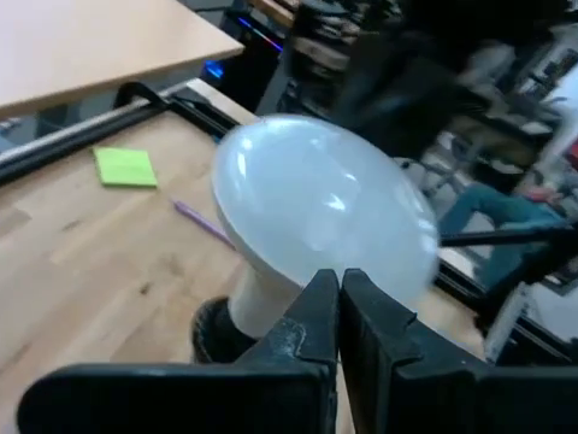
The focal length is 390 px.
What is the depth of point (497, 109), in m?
0.219
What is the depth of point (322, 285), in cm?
9.2
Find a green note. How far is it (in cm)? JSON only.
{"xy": [124, 168], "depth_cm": 55.7}
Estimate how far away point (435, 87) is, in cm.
21.8
